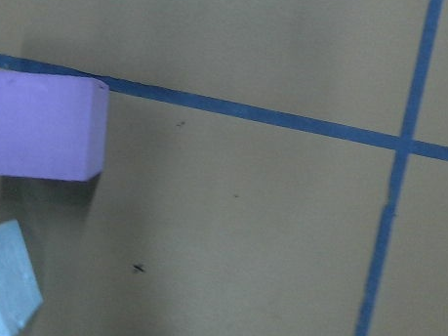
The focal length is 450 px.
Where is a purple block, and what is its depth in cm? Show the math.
Position in the image: (44, 118)
Edge pixels: (41, 177), (49, 75)
Apparent size = √((49 − 41)² + (177 − 75)²) = 102 px
Physical size ≈ 5.8 cm
Depth = focal length × physical size / apparent size = 450 × 5.8 / 102 = 25.6 cm
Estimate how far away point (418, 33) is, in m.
0.32
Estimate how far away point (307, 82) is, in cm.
31.9
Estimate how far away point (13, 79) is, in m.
0.25
